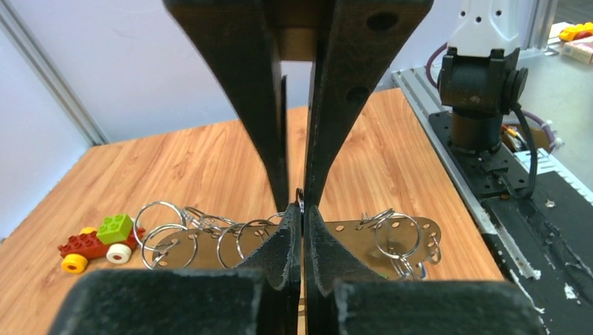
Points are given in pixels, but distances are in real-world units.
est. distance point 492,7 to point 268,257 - 14.4 inches
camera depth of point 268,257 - 3.3 inches
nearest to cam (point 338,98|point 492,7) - point 338,98
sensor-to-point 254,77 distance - 3.9 inches
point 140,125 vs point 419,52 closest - point 419,52
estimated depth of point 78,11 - 25.1 inches
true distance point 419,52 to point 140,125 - 26.4 inches
